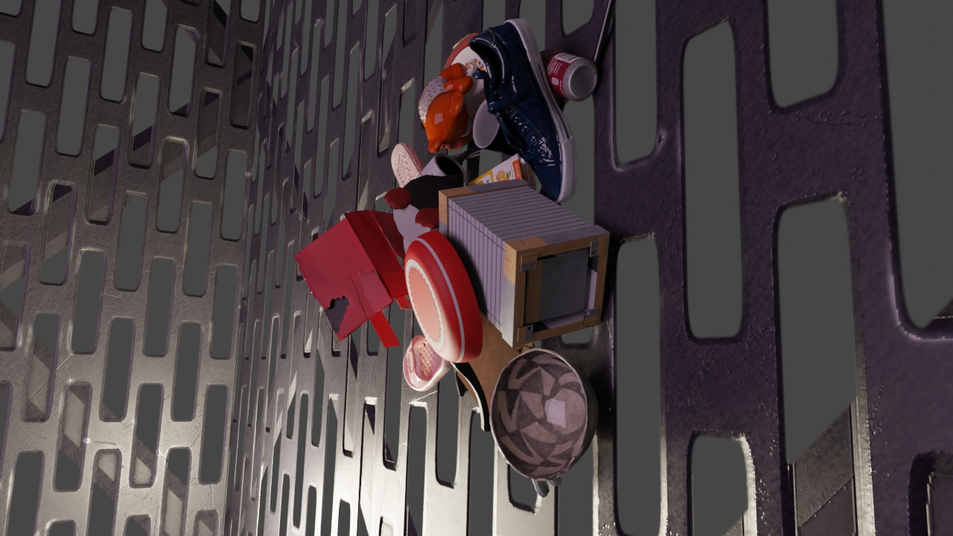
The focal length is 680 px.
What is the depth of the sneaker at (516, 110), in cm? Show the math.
Edges: (492, 26), (558, 202)
Physical size across the line of sight ≈ 28.6 cm
Size in the image = sqrt((558 - 492)^2 + (202 - 26)^2) = 188 px
Distance = focal length * physical size / size in the image = 680 * 28.6 / 188 = 103.4 cm
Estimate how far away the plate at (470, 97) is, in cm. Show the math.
Edges: (459, 39), (468, 141)
Physical size across the line of sight ≈ 20.3 cm
Size in the image = sqrt((468 - 459)^2 + (141 - 39)^2) = 102 px
Distance = focal length * physical size / size in the image = 680 * 20.3 / 102 = 135.3 cm
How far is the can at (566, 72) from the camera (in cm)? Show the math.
Edges: (546, 74), (598, 74)
Physical size across the line of sight ≈ 8.1 cm
Size in the image = 598 - 546 = 52 px
Distance = focal length * physical size / size in the image = 680 * 8.1 / 52 = 105.9 cm
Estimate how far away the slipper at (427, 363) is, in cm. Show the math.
Edges: (406, 348), (439, 381)
Physical size across the line of sight ≈ 9.2 cm
Size in the image = sqrt((439 - 406)^2 + (381 - 348)^2) = 47 px
Distance = focal length * physical size / size in the image = 680 * 9.2 / 47 = 133.1 cm
